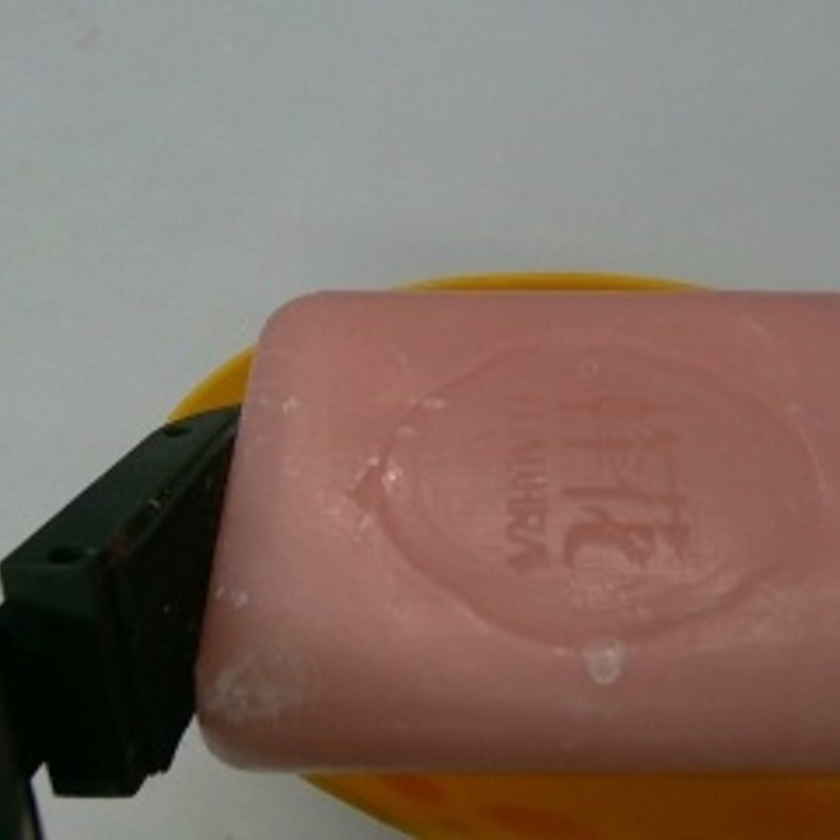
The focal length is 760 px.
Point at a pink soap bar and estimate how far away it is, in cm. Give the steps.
Pixel: (593, 551)
Edges: (598, 295), (598, 768)
Size in pixels = 768 - 295 = 473 px
Actual size ≈ 4.9 cm
Distance = focal length · actual size / size in pixels = 760 · 4.9 / 473 = 7.9 cm
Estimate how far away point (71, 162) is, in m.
0.216
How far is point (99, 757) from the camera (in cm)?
6.6
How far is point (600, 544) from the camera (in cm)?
7.2
